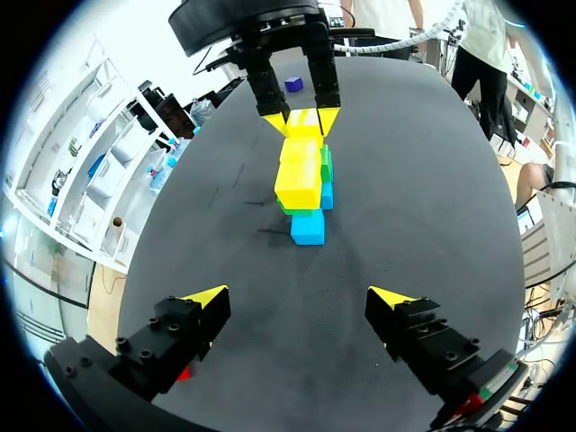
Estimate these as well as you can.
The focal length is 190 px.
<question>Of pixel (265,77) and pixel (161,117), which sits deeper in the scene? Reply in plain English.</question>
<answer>pixel (161,117)</answer>
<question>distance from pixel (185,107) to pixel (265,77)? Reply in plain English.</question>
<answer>That's roughly 84 inches.</answer>
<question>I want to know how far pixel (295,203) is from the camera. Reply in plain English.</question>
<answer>Its depth is about 6 inches.</answer>
